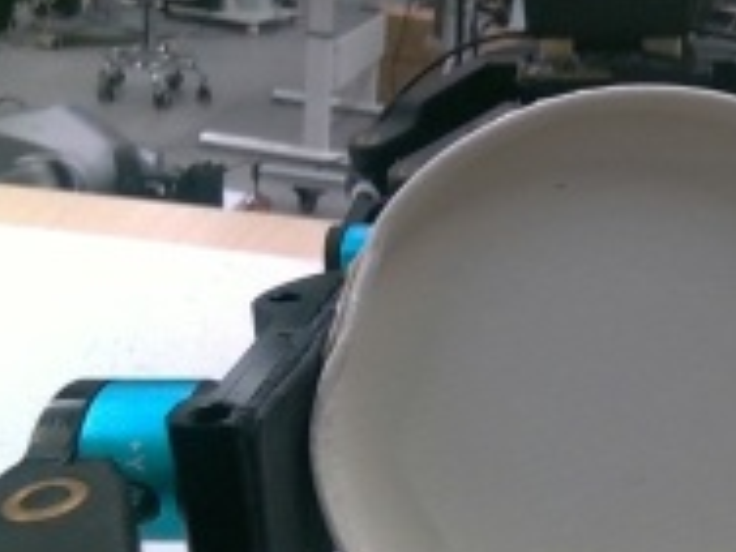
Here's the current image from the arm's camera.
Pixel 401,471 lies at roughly 8 cm from the camera.
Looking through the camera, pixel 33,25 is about 417 cm away.
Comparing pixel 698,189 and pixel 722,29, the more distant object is pixel 722,29.
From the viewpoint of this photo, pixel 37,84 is 335 cm away.
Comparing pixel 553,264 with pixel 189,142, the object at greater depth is pixel 189,142.
